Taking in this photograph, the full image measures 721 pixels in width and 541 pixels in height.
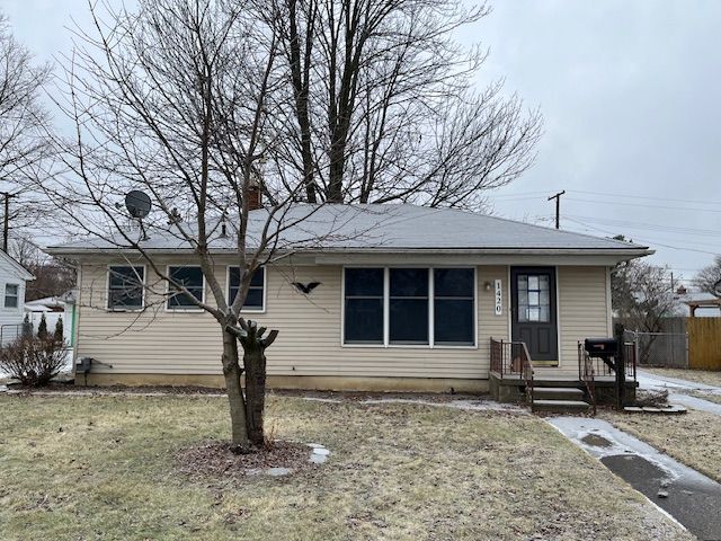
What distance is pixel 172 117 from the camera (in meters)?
7.64

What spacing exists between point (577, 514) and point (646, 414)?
5.44m

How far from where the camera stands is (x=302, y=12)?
54.0 ft

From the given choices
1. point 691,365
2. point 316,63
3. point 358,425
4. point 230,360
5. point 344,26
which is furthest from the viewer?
point 344,26

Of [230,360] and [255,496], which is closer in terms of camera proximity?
[255,496]

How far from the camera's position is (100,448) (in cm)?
630

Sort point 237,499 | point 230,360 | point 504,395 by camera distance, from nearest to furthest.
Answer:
point 237,499 → point 230,360 → point 504,395

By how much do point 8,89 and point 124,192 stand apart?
2144 cm

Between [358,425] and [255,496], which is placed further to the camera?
[358,425]

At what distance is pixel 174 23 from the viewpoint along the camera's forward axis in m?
8.36

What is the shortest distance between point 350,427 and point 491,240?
16.5 feet

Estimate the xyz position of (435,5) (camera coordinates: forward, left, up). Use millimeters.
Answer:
(20734, -2760, 9775)

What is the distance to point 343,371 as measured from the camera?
11.0 m

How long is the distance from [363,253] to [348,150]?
2.21 meters

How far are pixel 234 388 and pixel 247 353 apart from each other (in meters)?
0.39

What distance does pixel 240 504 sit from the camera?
4.48 metres

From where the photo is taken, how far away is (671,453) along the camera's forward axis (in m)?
6.35

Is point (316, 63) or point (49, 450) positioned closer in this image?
point (49, 450)

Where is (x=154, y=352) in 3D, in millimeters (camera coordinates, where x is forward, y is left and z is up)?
(11289, 4124, -1638)

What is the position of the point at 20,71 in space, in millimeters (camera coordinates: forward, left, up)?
(23875, 14409, 8435)

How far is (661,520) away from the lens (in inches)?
168

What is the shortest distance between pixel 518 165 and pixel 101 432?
18.2 m

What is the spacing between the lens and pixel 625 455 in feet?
20.6
